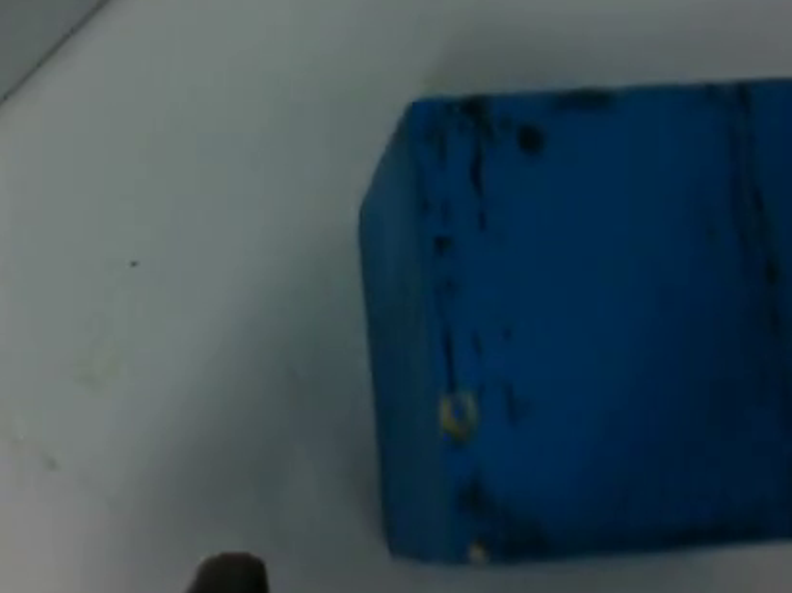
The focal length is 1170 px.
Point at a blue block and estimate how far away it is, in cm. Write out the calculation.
Location: (629, 316)
Edges: (613, 88), (651, 549)
Size in pixels = √((651 − 613)² + (549 − 88)²) = 463 px
Physical size ≈ 4.6 cm
Distance from the camera = focal length × physical size / size in pixels = 1170 × 4.6 / 463 = 11.6 cm
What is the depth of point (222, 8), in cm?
17.8
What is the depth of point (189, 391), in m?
0.164
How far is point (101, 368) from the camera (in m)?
0.164
